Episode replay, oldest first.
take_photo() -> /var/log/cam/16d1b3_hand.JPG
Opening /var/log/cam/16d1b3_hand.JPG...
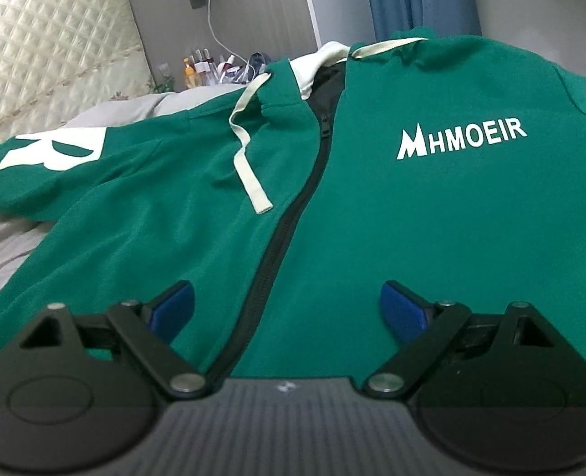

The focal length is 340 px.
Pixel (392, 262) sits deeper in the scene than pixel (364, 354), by 3.4 centimeters.
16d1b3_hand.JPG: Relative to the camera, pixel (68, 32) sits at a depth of 65.5 centimeters.
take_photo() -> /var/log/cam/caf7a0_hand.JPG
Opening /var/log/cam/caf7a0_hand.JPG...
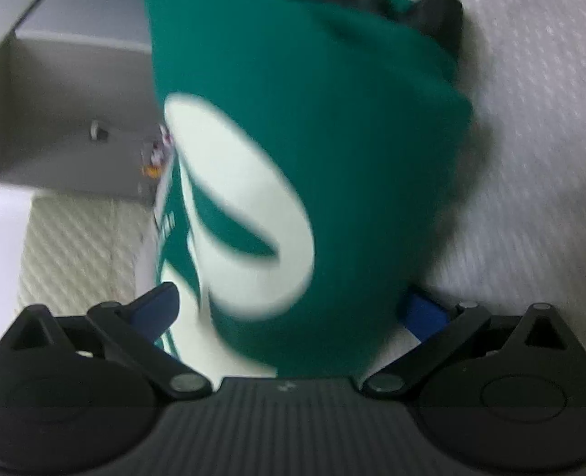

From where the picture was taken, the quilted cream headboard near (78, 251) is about 101.3 centimeters away.
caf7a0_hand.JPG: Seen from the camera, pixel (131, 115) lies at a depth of 131.1 centimeters.
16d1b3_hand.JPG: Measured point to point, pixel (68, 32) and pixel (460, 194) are 102.0 centimeters apart.
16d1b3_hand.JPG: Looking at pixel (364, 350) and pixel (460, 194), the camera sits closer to pixel (364, 350).
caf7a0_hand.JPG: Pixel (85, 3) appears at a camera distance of 103.0 centimeters.
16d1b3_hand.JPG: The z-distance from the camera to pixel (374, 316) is 16.3 centimeters.
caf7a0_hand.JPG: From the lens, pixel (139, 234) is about 116.2 centimeters away.
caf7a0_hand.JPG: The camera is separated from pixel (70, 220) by 104.7 centimeters.
